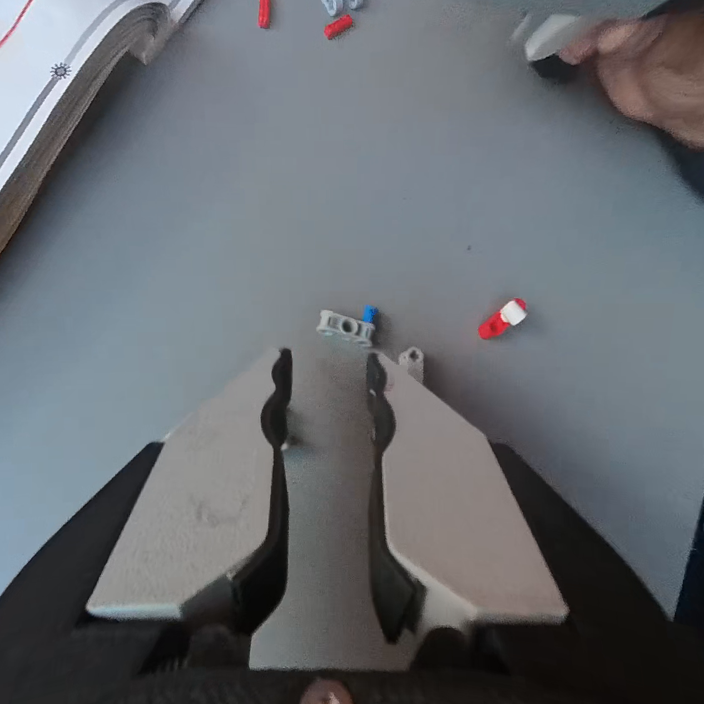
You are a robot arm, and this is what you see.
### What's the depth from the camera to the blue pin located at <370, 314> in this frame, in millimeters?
The blue pin located at <370, 314> sits about 185 millimeters away.

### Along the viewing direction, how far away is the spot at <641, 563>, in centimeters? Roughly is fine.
Roughly 20 centimeters from the viewpoint.

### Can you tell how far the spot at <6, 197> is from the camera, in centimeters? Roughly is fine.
It's about 15 centimeters away.

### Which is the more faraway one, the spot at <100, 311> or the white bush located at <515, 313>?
The white bush located at <515, 313>, I'd say.

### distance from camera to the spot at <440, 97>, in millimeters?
It's roughly 233 millimeters from the lens.

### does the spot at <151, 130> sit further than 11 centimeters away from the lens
Yes

